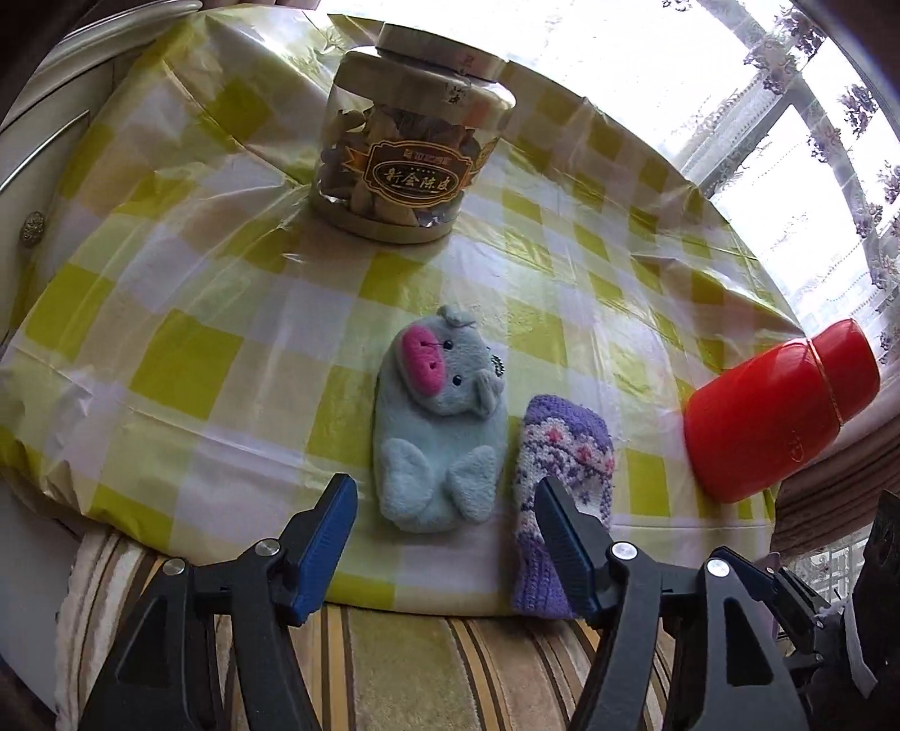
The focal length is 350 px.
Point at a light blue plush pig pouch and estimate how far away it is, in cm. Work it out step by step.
Pixel: (435, 427)
Edge pixels: (373, 420), (507, 420)
Size in the image = 507 - 373 = 134 px
Real size ≈ 7.7 cm
Distance from the camera = focal length * real size / size in the image = 350 * 7.7 / 134 = 20.1 cm
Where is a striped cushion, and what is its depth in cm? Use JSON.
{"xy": [392, 662], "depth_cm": 11.3}
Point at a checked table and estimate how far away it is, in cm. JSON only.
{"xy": [197, 338], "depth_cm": 16.4}
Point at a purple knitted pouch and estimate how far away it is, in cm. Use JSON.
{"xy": [568, 444], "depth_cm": 18.5}
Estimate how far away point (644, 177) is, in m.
0.443
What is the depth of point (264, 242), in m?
0.214
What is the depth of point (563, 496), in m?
0.102
